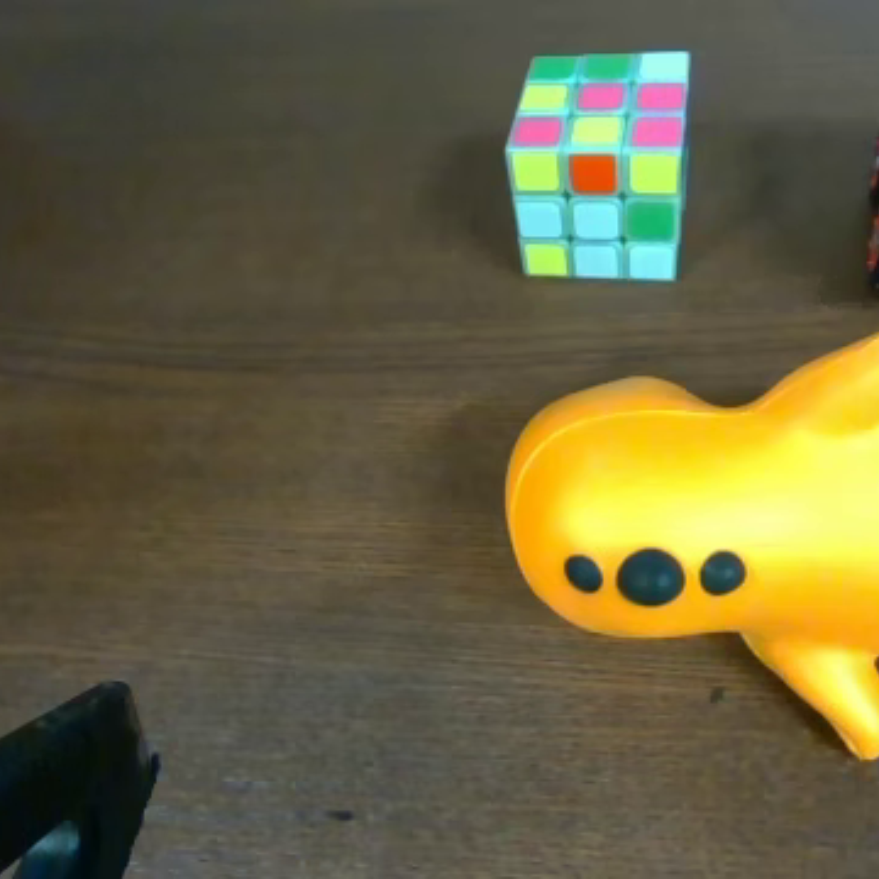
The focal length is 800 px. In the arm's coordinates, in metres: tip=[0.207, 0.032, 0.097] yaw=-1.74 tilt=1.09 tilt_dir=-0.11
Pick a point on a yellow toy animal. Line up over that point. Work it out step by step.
Yellow toy animal: at (858, 521)
Spot straight below the gripper: (585, 863)
Gap right in the image ≈ 0.062 m
Gap up in the image ≈ 0.054 m
Image right, in the arm's axes = (cos(yaw), sin(yaw)) = (cos(-1.74), sin(-1.74)) = (-0.168, -0.986)
Image up, in the arm's axes = (-sin(yaw), cos(yaw)) = (0.986, -0.168)
Move = gap right × image right + gap up × image up = 0.062 × (-0.168, -0.986) + 0.054 × (0.986, -0.168) = (0.043, -0.070) m
Goal = tip + move = (0.207, 0.032) + (0.043, -0.070) = (0.250, -0.038) m
Distance to move = √(0.043² + (-0.070)²) = 0.082 m
Lined up to begin with (within 0.02 m)? 0.082 ≥ 0.02, so no
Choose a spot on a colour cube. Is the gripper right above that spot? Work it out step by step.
Colour cube: at (596, 137)
Spot straight below the gripper: (585, 863)
Gap right in the image ≈ 0.014 m
Gap up in the image ≈ 0.198 m
Image right, in the arm's axes = (cos(yaw), sin(yaw)) = (cos(-1.74), sin(-1.74)) = (-0.168, -0.986)
Image up, in the arm's axes = (-sin(yaw), cos(yaw)) = (0.986, -0.168)
Move = gap right × image right + gap up × image up = 0.014 × (-0.168, -0.986) + 0.198 × (0.986, -0.168) = (0.193, -0.047) m
Goal = tip + move = (0.207, 0.032) + (0.193, -0.047) = (0.400, -0.015) m
Distance to move = √(0.193² + (-0.047)²) = 0.199 m
Lined up (within 0.02 m)? 0.199 ≥ 0.02, so no
